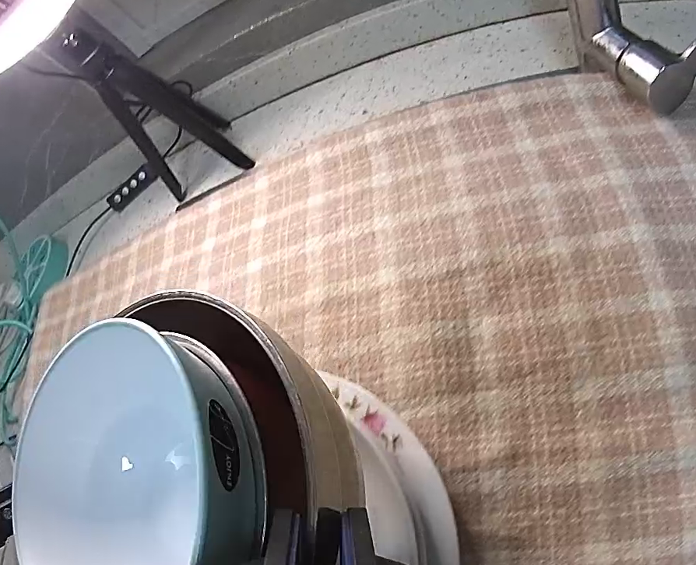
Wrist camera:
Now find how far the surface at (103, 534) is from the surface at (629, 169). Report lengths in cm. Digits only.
31.6
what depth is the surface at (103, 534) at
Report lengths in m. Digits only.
0.135
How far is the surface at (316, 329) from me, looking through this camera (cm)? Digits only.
28.4
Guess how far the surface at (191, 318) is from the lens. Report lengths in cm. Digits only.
15.8
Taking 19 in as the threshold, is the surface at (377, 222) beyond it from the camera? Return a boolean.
False
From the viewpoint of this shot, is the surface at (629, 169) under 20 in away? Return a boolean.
True
